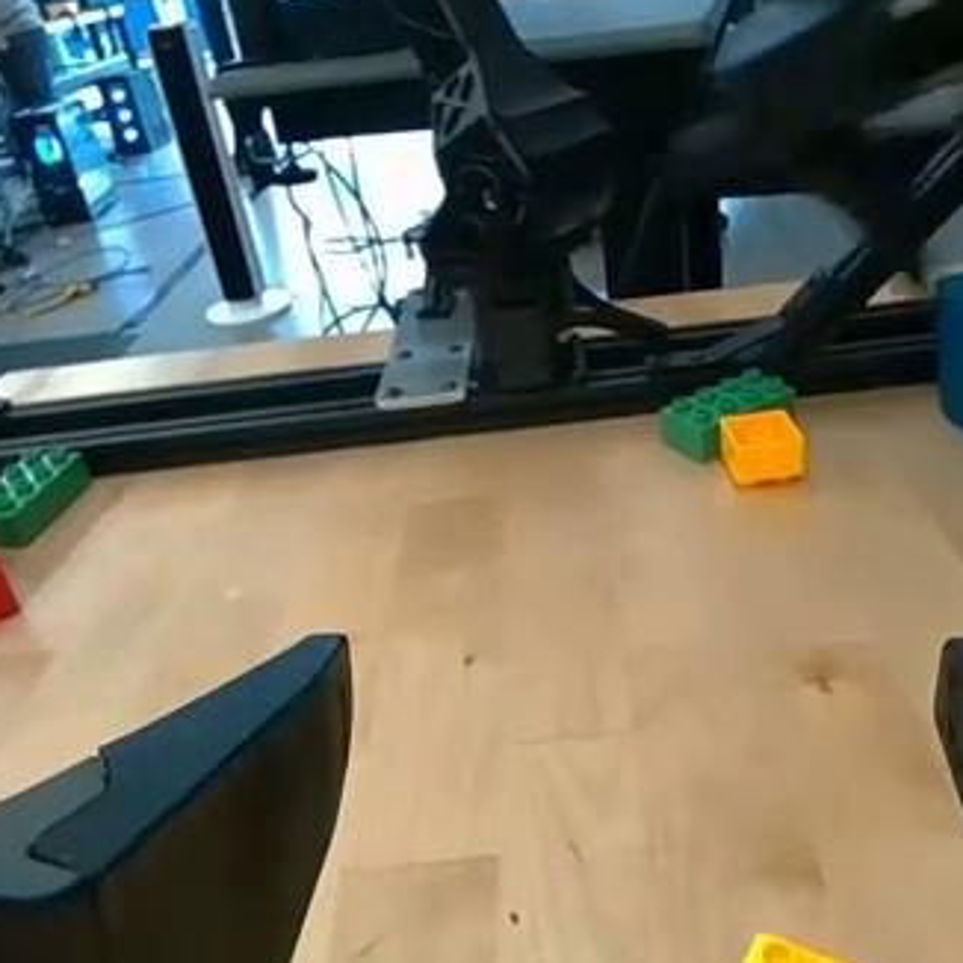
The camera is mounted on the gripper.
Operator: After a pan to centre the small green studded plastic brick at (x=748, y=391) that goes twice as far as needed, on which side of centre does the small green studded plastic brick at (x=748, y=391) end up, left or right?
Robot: left
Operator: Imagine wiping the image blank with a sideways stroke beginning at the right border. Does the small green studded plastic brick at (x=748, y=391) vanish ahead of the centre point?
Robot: yes
